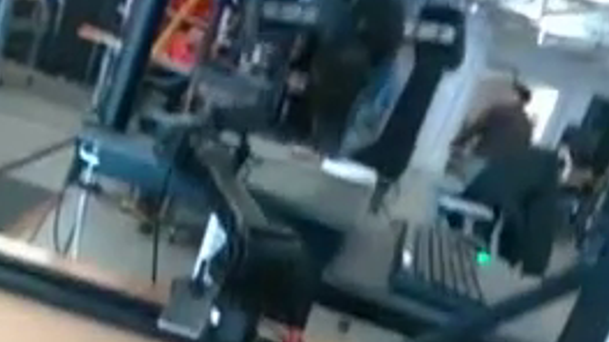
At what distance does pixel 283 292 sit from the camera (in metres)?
0.842

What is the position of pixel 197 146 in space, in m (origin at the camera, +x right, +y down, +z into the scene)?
(-0.139, -0.030, 0.973)

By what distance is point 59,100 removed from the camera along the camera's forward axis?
5144mm

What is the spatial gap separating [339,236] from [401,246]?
0.228m

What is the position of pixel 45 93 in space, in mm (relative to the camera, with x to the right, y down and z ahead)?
(-1790, -535, 5104)

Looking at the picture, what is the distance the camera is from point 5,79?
5071mm

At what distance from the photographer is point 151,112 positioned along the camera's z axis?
1294 millimetres

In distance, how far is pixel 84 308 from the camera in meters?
0.849

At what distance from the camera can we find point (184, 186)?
1.003m

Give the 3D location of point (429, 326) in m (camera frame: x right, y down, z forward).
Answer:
(0.175, 0.223, 1.072)

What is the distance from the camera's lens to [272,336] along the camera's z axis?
91.5 centimetres

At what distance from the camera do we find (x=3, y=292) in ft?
2.742

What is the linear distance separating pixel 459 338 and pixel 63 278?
0.479 metres

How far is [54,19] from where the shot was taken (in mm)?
5089
